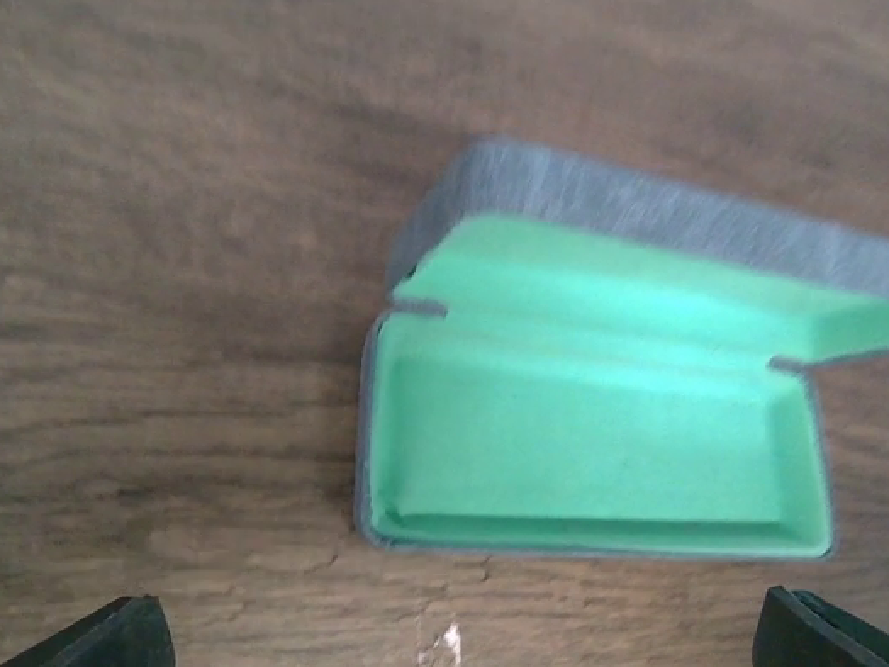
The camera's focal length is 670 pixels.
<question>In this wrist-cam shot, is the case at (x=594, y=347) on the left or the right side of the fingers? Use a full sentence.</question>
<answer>To grasp the case at (x=594, y=347), the jaws have to slide right.</answer>
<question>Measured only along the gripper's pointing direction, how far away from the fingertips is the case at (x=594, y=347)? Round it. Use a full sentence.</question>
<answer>In the gripper's forward direction, the gap from the tips to the case at (x=594, y=347) measures 0.13 meters.</answer>
